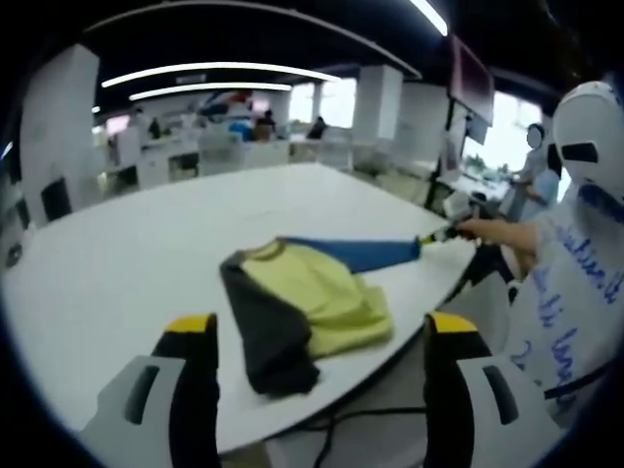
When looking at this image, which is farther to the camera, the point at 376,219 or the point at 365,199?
the point at 365,199

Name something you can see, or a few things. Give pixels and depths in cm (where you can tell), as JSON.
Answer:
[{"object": "white table", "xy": [114, 282]}, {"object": "blue sleeve", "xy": [355, 254], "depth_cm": 53.7}, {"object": "garment", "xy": [302, 307], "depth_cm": 37.1}]

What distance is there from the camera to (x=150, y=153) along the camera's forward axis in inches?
71.92

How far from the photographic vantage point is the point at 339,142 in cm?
270.2

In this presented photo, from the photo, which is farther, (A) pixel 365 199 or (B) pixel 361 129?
(B) pixel 361 129

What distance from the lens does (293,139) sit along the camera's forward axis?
280.0 centimetres

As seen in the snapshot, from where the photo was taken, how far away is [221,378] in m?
0.238

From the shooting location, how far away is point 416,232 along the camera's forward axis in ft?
2.198

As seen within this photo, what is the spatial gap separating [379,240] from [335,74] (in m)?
5.919

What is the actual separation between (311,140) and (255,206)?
7.990ft

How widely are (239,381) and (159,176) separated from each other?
237.6cm

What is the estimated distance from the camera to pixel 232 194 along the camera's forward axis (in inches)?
33.09

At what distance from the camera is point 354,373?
268 millimetres

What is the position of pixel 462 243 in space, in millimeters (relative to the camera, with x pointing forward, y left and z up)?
(627, -553, -39)

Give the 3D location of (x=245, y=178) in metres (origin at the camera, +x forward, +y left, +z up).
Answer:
(1.029, 0.351, 0.288)

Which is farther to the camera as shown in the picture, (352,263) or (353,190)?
(353,190)

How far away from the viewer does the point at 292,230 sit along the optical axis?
624mm

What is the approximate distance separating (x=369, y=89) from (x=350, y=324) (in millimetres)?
4716
